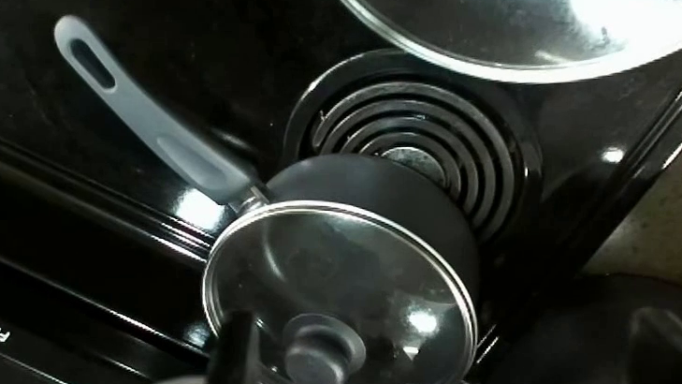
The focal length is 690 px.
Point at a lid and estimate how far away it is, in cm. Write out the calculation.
Pixel: (354, 295)
Endpoints: (213, 247), (464, 373)
Size in pixels = sqrt((464 - 213)^2 + (373 - 247)^2) = 281 px
True size: about 19.1 cm
Depth = focal length * true size / size in pixels = 690 * 19.1 / 281 = 46.9 cm
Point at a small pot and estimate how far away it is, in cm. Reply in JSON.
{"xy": [345, 248], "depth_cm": 44.4}
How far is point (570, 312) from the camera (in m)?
0.53
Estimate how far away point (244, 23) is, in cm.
46.2
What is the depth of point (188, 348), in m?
0.53
